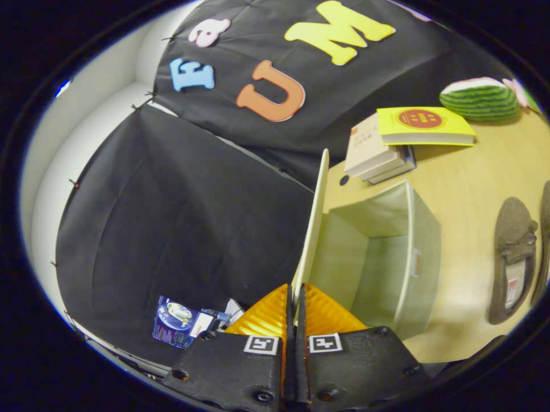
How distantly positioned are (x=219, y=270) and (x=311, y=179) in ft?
2.873

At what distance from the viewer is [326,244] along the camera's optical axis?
1.185ft

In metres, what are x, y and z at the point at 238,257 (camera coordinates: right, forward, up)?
(-0.233, 1.120, -0.363)

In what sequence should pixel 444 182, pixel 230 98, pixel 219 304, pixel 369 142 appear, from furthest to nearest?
pixel 219 304 → pixel 230 98 → pixel 369 142 → pixel 444 182

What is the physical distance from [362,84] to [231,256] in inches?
48.04

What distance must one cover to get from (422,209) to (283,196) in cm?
101.7

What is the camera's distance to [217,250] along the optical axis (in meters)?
1.085

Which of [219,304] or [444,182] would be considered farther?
[219,304]

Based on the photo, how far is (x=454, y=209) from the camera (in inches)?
10.11

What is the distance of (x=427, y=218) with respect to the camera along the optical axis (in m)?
0.233

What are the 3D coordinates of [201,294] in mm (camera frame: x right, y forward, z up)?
(-490, 1016, -637)

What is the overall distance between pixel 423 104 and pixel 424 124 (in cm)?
26.3

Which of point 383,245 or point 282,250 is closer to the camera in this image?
point 383,245

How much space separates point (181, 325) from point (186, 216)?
72.8 cm

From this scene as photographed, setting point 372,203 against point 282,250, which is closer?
point 372,203

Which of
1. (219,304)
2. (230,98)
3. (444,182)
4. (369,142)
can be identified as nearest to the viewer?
(444,182)

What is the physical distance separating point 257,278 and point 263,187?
26.51 inches

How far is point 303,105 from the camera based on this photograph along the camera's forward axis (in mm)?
723

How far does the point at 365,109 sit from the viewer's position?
1.938 ft

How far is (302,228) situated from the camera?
1.240 meters

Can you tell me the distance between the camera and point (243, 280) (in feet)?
3.650

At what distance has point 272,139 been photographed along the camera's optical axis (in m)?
1.001

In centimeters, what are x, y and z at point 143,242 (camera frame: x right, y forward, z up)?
(-81.0, 92.0, -23.8)
